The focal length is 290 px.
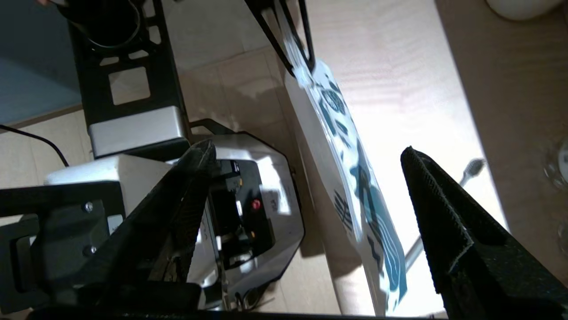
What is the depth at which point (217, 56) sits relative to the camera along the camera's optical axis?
119.5cm

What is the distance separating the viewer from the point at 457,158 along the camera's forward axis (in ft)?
1.11

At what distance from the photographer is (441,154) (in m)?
0.34

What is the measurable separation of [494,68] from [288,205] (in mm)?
595

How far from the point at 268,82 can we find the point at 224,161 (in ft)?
1.47

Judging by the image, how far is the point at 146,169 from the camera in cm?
26.6

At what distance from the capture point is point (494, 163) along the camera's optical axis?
1.111ft

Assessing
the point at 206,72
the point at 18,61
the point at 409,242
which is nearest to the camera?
the point at 409,242

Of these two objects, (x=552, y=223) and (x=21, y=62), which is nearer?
(x=552, y=223)

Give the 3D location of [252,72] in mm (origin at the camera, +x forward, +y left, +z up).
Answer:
(1177, 130, 352)

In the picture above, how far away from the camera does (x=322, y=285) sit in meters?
1.06

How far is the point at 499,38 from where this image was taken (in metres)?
0.36

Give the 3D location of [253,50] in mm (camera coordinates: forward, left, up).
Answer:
(1190, 128, 446)

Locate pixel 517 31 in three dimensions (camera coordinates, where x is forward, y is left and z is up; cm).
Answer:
(36.0, -29.3, 16.0)

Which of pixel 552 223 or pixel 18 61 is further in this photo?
pixel 18 61

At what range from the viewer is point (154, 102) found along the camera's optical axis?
0.45m

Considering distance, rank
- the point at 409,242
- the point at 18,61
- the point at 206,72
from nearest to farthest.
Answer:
1. the point at 409,242
2. the point at 18,61
3. the point at 206,72

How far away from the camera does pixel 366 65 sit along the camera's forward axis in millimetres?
357

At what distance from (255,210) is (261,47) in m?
0.70

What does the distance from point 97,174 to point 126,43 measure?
33.0 cm

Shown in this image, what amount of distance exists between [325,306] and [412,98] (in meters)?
0.93

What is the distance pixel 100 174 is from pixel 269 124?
37.38 inches

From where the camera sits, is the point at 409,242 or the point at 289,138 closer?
the point at 409,242
